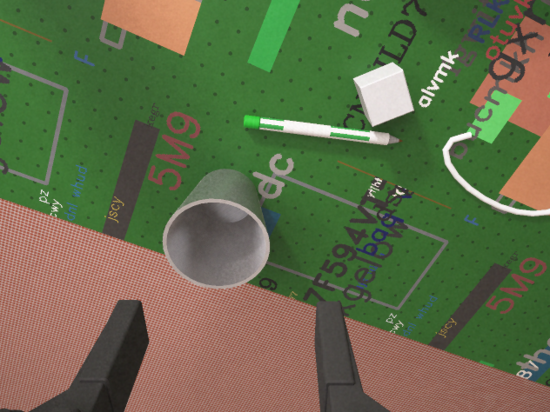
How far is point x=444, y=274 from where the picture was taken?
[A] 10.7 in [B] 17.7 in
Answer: B
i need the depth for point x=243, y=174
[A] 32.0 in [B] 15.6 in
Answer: B
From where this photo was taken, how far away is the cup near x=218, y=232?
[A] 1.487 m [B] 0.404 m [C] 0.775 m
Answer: B
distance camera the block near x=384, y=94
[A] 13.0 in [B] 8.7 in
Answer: A
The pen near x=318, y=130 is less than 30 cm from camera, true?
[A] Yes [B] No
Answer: B
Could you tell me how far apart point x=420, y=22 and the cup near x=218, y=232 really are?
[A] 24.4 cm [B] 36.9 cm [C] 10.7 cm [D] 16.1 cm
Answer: A
